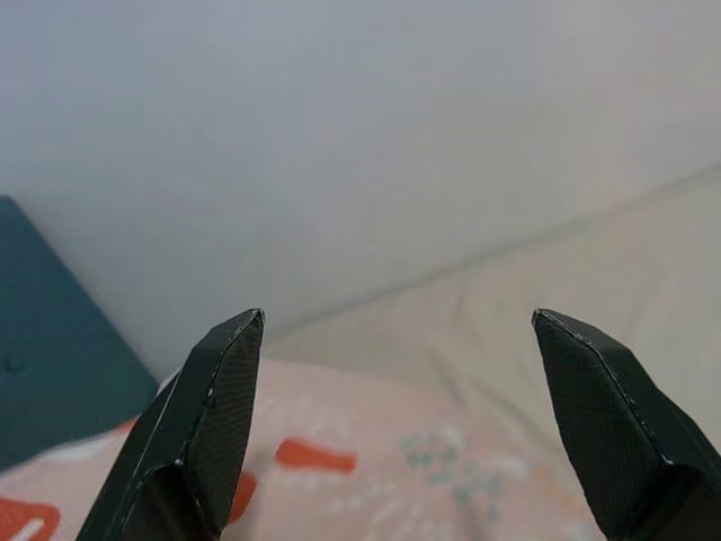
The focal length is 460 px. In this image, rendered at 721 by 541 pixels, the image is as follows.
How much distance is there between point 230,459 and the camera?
0.274 feet

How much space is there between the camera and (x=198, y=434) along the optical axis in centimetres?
7.0

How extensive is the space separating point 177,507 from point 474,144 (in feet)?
2.83

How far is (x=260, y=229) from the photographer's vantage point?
85.8 cm

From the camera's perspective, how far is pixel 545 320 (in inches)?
4.30

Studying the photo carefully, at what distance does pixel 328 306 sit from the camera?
0.92m

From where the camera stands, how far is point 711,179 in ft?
2.92

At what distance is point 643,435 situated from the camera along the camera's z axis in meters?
0.07

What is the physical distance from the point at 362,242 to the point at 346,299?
0.401 feet

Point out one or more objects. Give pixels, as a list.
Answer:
- pillow (373,450)

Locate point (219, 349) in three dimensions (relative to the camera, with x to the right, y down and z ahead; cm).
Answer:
(-2.7, 1.6, 8.4)

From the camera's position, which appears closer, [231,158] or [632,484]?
[632,484]

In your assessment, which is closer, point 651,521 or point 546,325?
point 651,521

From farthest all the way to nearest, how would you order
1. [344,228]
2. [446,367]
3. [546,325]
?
[344,228]
[446,367]
[546,325]

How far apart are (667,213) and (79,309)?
1161mm

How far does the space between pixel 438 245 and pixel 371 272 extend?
14.6cm

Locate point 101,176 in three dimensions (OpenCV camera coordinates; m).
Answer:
(-0.469, -0.159, 0.813)

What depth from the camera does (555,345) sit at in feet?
0.33
